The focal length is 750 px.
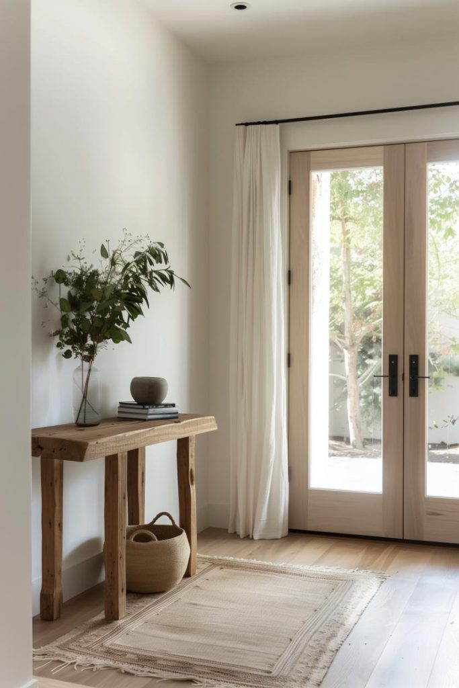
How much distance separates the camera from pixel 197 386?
4664 mm

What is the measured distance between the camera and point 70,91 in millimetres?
3348

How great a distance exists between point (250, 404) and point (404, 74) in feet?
7.02

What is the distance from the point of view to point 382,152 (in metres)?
4.41

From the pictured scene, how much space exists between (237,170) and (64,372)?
1909 mm

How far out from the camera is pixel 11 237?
83.1 inches

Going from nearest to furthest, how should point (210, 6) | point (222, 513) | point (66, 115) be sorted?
point (66, 115) < point (210, 6) < point (222, 513)

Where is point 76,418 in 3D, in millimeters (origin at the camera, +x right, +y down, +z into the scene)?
(-670, 325, 3262)

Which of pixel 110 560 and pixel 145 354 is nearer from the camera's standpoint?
pixel 110 560

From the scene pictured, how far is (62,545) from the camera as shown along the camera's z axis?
317 centimetres

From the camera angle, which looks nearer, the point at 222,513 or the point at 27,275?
the point at 27,275

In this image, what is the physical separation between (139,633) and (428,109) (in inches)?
125

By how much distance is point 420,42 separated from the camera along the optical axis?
14.1 feet

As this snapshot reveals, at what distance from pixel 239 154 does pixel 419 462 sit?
84.5 inches

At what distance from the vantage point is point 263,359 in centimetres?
451

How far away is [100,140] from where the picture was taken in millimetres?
3584

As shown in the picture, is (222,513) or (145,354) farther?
(222,513)

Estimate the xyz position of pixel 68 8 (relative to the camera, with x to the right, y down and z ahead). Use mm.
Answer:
(-716, -1497, 3328)

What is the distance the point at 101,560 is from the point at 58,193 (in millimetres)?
1746

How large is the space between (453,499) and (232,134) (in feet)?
8.51

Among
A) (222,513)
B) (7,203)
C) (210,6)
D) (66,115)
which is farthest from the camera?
(222,513)

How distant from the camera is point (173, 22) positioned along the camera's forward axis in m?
4.16

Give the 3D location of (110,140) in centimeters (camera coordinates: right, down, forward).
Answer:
(-59, -100, 367)
